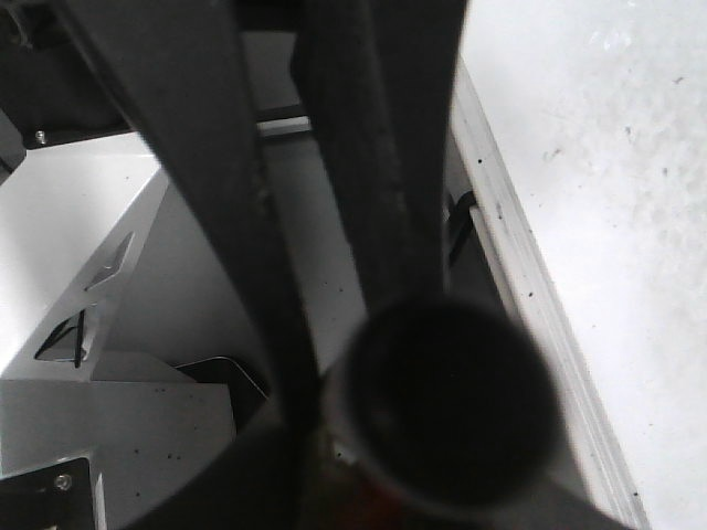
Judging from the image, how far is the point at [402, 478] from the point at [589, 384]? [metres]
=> 0.198 metres
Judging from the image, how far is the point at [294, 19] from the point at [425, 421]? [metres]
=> 0.079 metres
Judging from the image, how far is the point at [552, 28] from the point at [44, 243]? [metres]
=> 0.366 metres
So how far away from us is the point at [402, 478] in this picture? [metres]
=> 0.069 metres
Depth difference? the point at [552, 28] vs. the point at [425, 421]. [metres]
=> 0.210 metres
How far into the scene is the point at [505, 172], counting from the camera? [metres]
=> 0.283 metres
